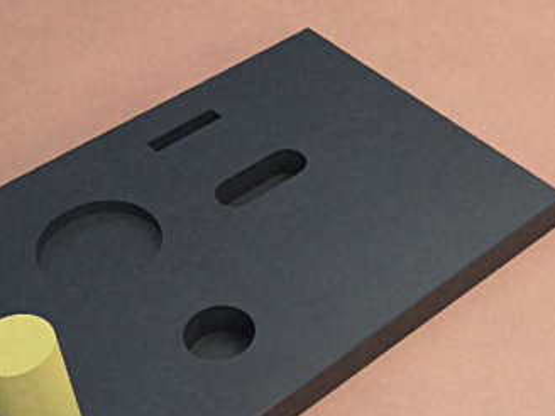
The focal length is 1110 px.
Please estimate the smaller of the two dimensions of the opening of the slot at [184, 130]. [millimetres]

6 mm

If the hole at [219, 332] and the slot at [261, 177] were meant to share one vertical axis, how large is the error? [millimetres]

61 mm

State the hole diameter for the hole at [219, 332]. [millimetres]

19 mm

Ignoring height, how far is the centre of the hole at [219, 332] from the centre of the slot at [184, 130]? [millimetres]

85 mm

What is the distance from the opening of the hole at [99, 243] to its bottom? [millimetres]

5 mm

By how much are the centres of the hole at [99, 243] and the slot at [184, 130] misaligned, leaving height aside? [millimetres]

53 mm

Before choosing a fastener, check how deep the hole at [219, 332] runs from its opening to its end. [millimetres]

11 mm

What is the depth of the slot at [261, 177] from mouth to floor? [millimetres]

10 mm

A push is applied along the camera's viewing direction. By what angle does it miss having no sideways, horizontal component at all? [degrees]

46 degrees

